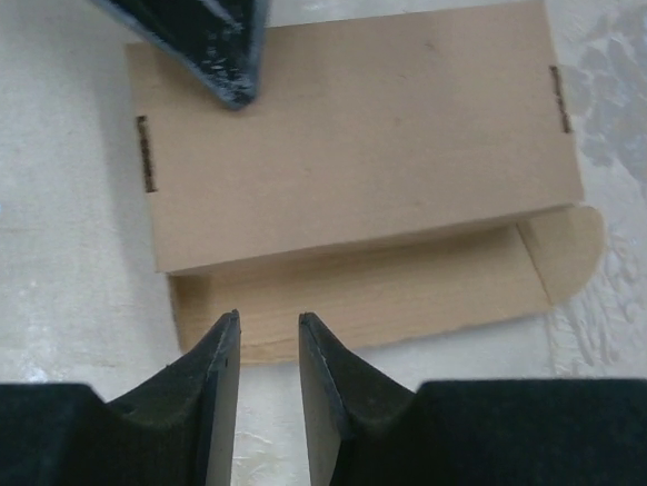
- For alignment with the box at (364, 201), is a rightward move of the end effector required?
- Yes
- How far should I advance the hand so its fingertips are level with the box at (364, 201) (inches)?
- Around 2.5 in to go.
